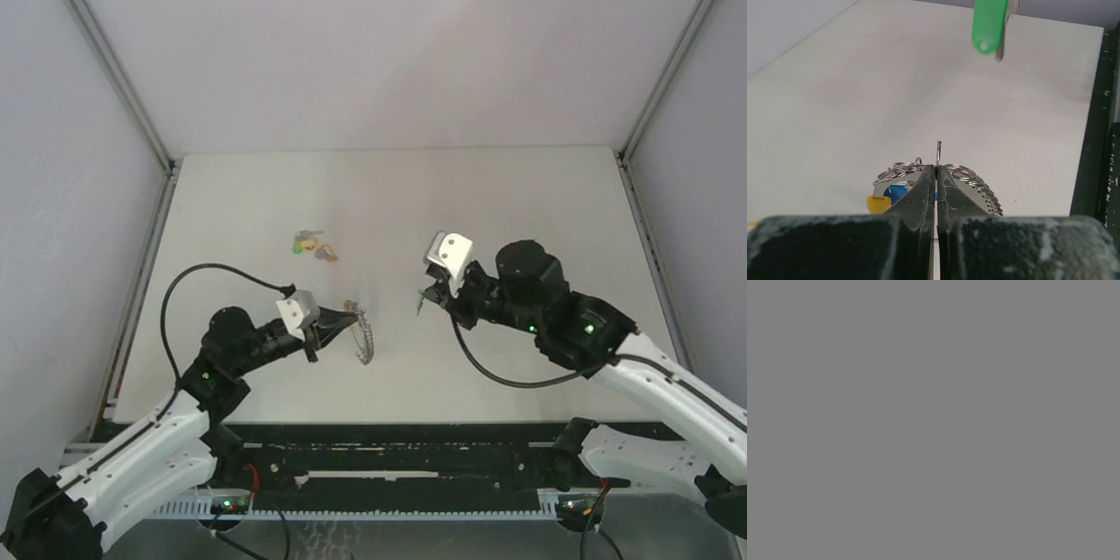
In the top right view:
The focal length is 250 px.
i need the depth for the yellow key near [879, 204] around 177 millimetres
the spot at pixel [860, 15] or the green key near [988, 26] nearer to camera the green key near [988, 26]
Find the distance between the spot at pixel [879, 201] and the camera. around 175 millimetres
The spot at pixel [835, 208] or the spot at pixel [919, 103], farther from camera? the spot at pixel [919, 103]
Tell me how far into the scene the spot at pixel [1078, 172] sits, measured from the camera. around 363 millimetres
